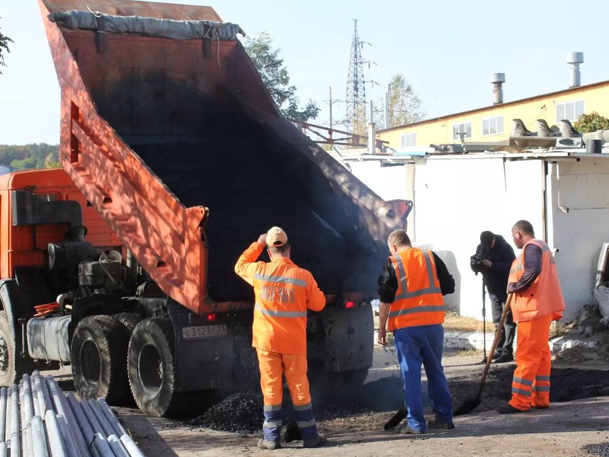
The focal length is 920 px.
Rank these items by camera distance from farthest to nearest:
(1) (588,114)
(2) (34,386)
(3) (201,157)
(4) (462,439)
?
1. (1) (588,114)
2. (3) (201,157)
3. (2) (34,386)
4. (4) (462,439)

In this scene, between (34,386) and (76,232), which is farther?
(76,232)

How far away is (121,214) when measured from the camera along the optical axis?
8.67 metres

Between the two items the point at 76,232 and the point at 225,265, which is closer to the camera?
the point at 225,265

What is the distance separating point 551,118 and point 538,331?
2200 centimetres

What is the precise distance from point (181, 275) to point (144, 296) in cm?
144

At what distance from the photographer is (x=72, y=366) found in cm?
976

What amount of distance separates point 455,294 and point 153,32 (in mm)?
7026

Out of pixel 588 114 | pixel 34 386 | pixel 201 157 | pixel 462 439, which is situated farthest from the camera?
pixel 588 114

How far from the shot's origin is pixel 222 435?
7.45 m

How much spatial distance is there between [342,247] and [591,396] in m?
2.59

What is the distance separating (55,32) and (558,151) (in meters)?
6.71

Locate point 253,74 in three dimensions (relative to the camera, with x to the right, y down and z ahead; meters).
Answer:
(-0.55, -1.66, 9.97)

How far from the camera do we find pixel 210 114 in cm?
1021

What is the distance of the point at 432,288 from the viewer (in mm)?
7044

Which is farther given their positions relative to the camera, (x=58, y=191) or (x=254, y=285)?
(x=58, y=191)

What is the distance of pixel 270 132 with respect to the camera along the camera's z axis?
9.77m

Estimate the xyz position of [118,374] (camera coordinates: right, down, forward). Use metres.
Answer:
(-1.82, 1.42, 9.03)

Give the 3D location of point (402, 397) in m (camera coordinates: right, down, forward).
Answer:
(0.91, 1.57, 8.55)

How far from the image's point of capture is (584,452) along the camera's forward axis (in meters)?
5.97

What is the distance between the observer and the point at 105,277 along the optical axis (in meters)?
10.0

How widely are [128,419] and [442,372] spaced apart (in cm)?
297

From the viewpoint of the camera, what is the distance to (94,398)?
933 centimetres
